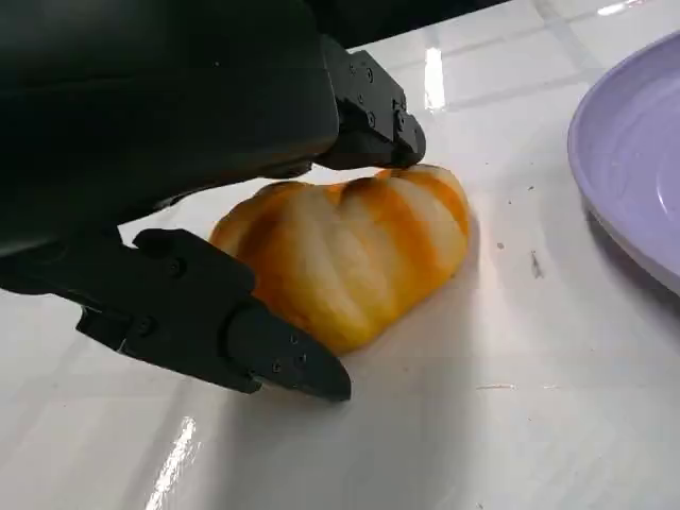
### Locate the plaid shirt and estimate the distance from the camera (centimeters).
There isn't a plaid shirt in this view.

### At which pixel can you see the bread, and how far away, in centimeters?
(351, 249), 13 cm

